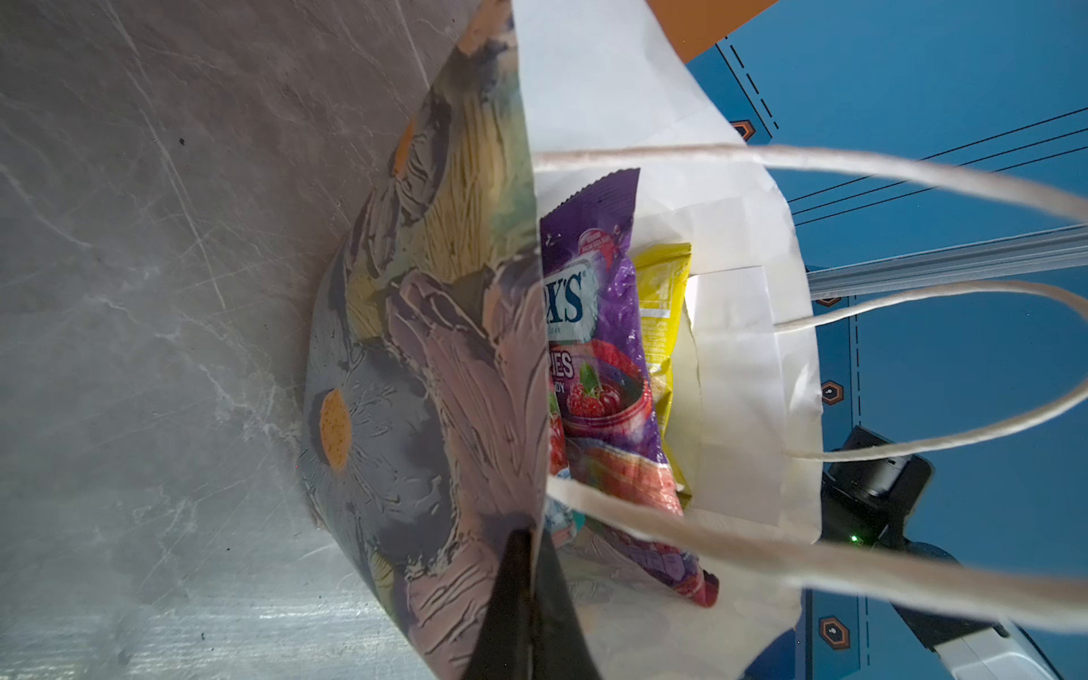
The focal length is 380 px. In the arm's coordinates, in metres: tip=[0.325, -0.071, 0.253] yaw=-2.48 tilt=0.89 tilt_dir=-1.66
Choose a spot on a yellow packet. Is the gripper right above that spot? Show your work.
Yellow packet: pixel (663, 263)
Where the gripper would land: (321, 447)
Offset right in the picture ~ 0.143 m
Offset up in the picture ~ 0.109 m
Picture right, in the arm's axes = (cos(yaw), sin(yaw)) = (cos(-2.48), sin(-2.48)) = (-0.789, -0.614)
Picture up, in the arm's axes = (-sin(yaw), cos(yaw)) = (0.614, -0.789)
Move = offset right * picture right + offset up * picture up = 0.143 * (-0.789, -0.614) + 0.109 * (0.614, -0.789) = (-0.046, -0.174) m
Goal = tip + move = (0.325, -0.071) + (-0.046, -0.174) = (0.279, -0.245) m
Distance to move = sqrt((-0.046)**2 + (-0.174)**2) = 0.180 m
Lined up (within 0.02 m)? 0.180 >= 0.02, so no
